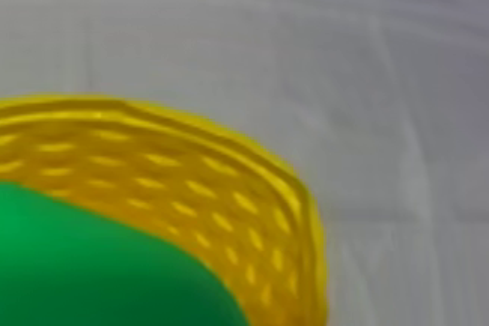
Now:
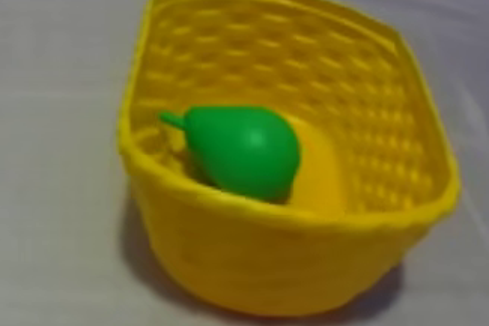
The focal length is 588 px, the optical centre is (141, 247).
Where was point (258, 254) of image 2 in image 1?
out of view
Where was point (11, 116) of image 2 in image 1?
out of view
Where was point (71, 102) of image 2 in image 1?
out of view
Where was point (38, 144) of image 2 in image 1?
out of view
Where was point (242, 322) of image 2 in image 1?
out of view
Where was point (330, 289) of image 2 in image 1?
out of view
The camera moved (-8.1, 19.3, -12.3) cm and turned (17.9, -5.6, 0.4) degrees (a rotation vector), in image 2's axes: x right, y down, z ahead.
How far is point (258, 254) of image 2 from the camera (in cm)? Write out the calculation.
Match in image 1: out of view, so can't triangulate
Depth by eye ≈ 26.4 cm
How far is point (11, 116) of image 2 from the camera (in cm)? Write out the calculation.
Match in image 1: out of view, so can't triangulate
Depth by eye ≈ 41.0 cm
